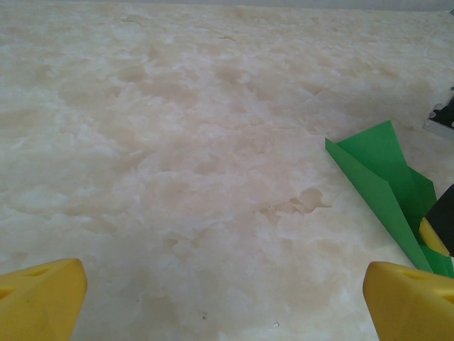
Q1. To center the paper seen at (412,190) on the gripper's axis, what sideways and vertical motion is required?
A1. 19.7 centimeters to the right; 7.1 centimeters down

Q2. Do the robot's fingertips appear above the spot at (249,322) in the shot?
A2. yes

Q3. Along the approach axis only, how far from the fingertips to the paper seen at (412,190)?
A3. about 18.4 centimeters

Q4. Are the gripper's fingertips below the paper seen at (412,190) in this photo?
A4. yes

